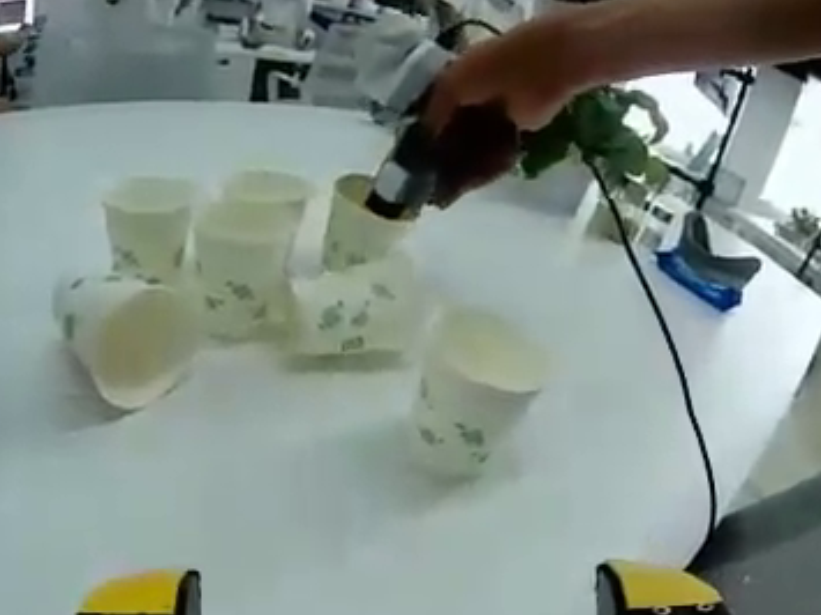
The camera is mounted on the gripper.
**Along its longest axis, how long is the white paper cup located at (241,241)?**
Maybe 3.8 inches.

